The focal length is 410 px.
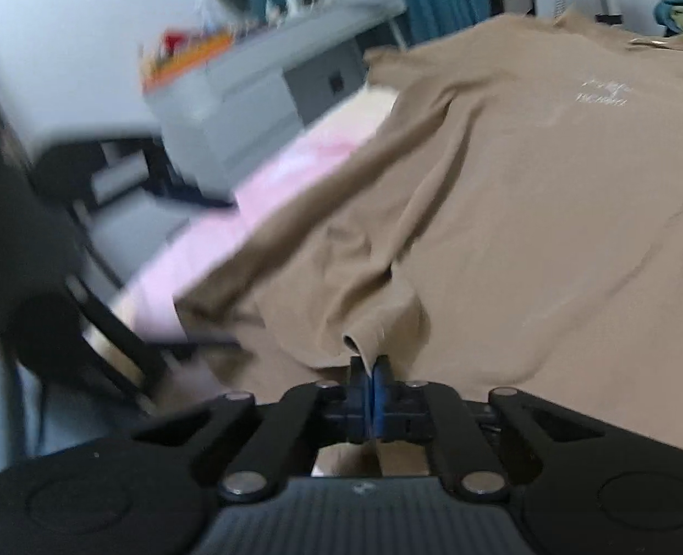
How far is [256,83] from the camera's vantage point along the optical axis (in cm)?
124.9

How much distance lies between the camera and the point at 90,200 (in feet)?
0.59

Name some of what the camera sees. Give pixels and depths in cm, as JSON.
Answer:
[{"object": "grey dresser", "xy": [270, 70], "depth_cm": 127.4}]

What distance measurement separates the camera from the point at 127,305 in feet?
1.31

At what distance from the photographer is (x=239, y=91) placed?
121.3 cm

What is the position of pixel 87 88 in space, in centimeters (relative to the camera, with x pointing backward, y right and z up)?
(-116.1, -94.1, 67.8)

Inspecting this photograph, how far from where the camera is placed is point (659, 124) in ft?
0.90

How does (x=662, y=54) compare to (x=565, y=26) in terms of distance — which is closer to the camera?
(x=662, y=54)

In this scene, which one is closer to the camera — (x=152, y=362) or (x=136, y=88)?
(x=152, y=362)

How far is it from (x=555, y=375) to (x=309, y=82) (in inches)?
81.03

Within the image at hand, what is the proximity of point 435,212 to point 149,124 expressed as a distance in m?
1.46

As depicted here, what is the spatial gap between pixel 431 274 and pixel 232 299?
0.14 metres

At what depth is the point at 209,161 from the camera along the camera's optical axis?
4.195 ft

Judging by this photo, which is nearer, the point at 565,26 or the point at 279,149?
the point at 565,26

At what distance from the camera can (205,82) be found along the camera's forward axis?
3.664ft

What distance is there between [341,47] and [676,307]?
2252mm

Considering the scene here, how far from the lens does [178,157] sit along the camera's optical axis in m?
1.42

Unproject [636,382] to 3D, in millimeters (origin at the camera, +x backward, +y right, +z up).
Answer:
(-153, 140, -51)
